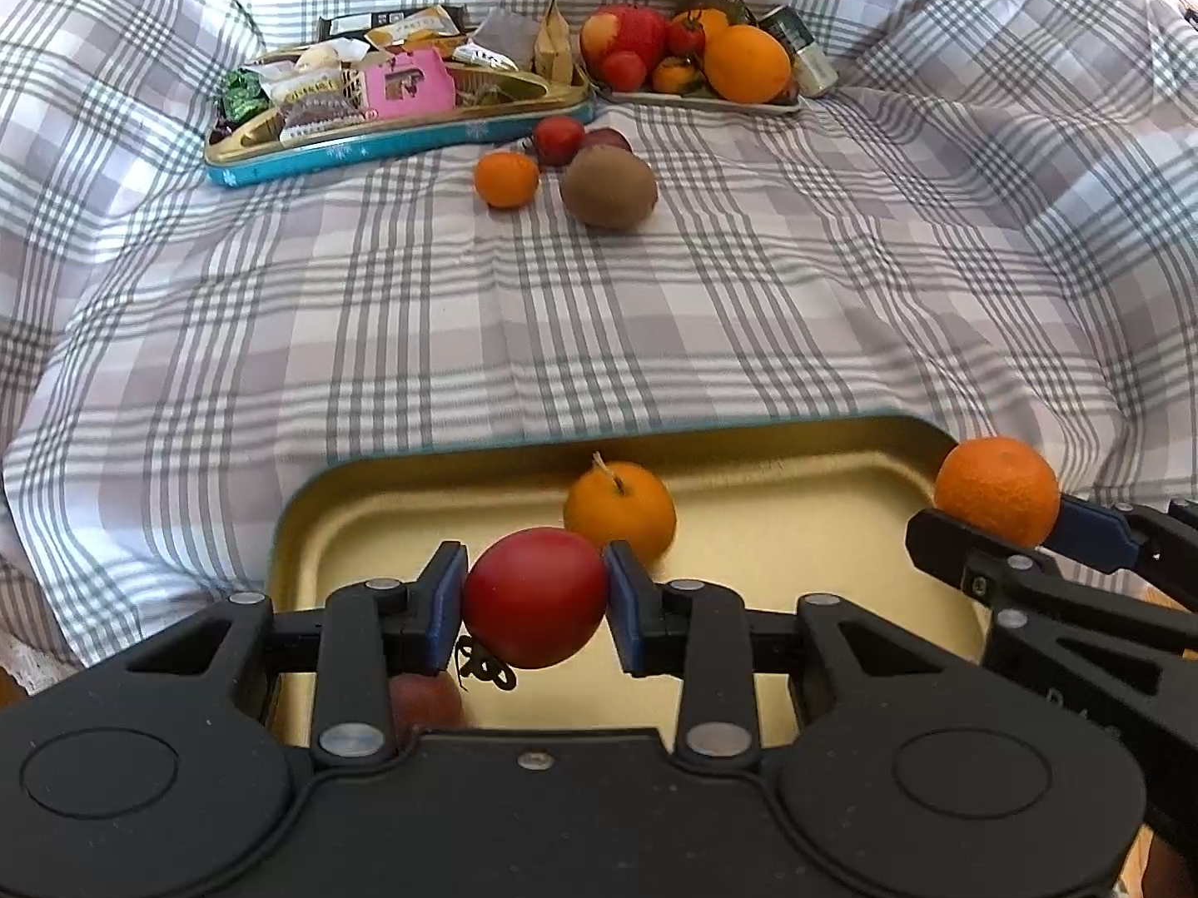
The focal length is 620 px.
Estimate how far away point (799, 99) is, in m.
0.48
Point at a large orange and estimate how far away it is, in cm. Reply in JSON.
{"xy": [747, 63], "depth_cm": 41.5}
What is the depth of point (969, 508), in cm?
14.4
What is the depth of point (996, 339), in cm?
30.8
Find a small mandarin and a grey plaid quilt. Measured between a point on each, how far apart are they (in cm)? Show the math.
Small mandarin: pixel (505, 180), depth ≈ 35.8 cm
Grey plaid quilt: pixel (616, 320), depth ≈ 31.5 cm
Gap in the image plane ≈ 11.1 cm
Depth gap = 35.8 − 31.5 = 4.3 cm
Straight-line distance = √(gap in the image plane² + depth gap²) = √(11.1² + 4.3²) = 11.9 cm
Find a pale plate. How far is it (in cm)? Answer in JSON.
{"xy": [699, 101], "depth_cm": 45.5}
